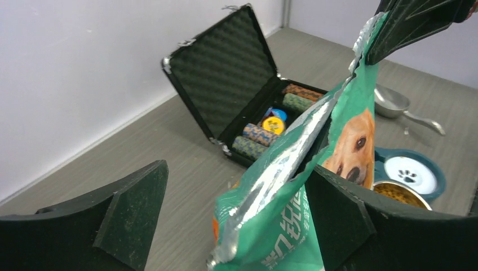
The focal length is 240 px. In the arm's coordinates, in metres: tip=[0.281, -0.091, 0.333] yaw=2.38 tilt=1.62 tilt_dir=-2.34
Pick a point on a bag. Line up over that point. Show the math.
Bag: at (266, 209)
Where the gripper would land: below the picture
Offset right in the picture ≈ 0.017 m
Offset up in the picture ≈ -0.042 m, after correcting for the viewing angle (in raw pixels, the point is above the landing spot)
Picture right, in the arm's axes = (cos(yaw), sin(yaw)) = (cos(2.38), sin(2.38)) = (-0.724, 0.690)
Picture up, in the arm's axes = (-sin(yaw), cos(yaw)) = (-0.690, -0.724)
Move = offset right * picture right + offset up * picture up = 0.017 * (-0.724, 0.690) + (-0.042) * (-0.690, -0.724) = (0.017, 0.042) m
Target = tip + move = (0.281, -0.091) + (0.017, 0.042) = (0.298, -0.049) m
Length of the move = sqrt(0.017^2 + 0.042^2) = 0.045 m
Lined up before the move (within 0.02 m)? 0.045 >= 0.02, so no
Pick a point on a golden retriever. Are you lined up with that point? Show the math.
Golden retriever: at (349, 163)
Where the gripper would land: below the picture
Offset right in the picture ≈ 0.096 m
Offset up in the picture ≈ 0.039 m
Picture right, in the arm's axes = (cos(yaw), sin(yaw)) = (cos(2.38), sin(2.38)) = (-0.724, 0.690)
Picture up, in the arm's axes = (-sin(yaw), cos(yaw)) = (-0.690, -0.724)
Move = offset right * picture right + offset up * picture up = 0.096 * (-0.724, 0.690) + 0.039 * (-0.690, -0.724) = (-0.096, 0.038) m
Target = tip + move = (0.281, -0.091) + (-0.096, 0.038) = (0.185, -0.053) m
Length of the move = sqrt((-0.096)^2 + 0.038^2) = 0.103 m
Lined up (within 0.02 m)? 0.103 >= 0.02, so no
